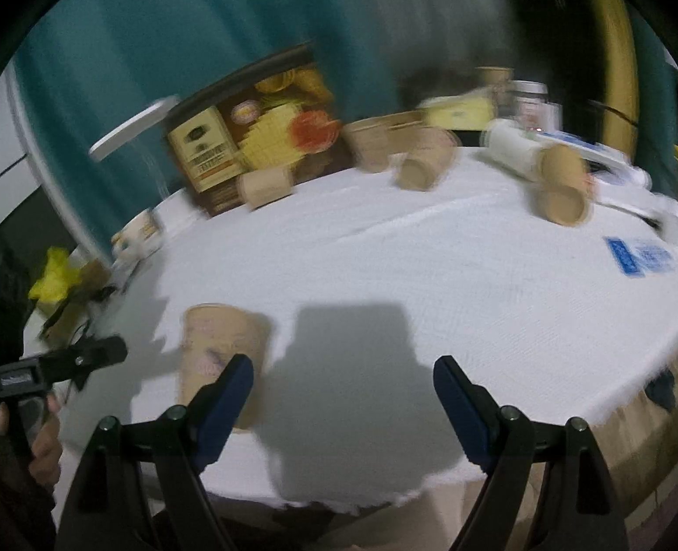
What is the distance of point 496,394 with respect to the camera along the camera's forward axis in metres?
0.136

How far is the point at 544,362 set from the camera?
0.443 ft

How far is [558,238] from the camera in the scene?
7.83 inches

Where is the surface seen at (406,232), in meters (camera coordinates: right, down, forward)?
(0.073, -0.047, 0.279)

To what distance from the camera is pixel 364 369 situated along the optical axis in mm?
184

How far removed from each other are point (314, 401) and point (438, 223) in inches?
8.45

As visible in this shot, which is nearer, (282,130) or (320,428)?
(320,428)

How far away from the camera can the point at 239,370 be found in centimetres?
9.9

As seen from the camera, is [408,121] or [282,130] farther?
[408,121]

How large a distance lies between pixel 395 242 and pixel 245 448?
23.5 centimetres

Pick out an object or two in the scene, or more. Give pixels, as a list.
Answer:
- box [404,138]
- teal curtain [119,56]

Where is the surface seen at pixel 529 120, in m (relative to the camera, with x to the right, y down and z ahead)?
(0.365, -0.303, 0.353)

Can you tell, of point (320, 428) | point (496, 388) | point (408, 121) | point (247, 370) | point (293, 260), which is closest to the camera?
point (247, 370)

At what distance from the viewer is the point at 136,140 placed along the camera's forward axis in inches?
18.29

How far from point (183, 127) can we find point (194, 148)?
0.170ft

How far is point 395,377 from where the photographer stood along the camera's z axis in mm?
171

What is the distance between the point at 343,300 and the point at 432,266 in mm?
86

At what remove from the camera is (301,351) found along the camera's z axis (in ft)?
0.697
